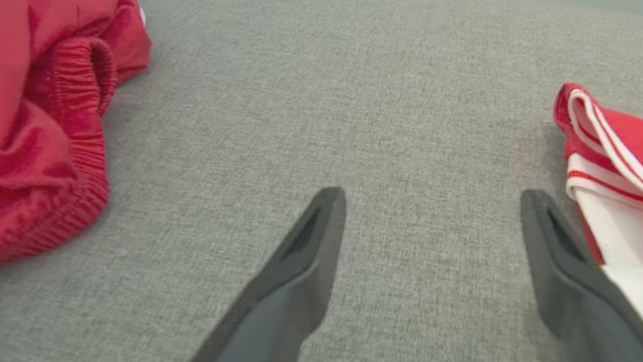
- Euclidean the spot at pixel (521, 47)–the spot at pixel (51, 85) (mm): 252
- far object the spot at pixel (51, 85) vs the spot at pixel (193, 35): spot at pixel (193, 35)
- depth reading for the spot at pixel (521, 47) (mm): 266
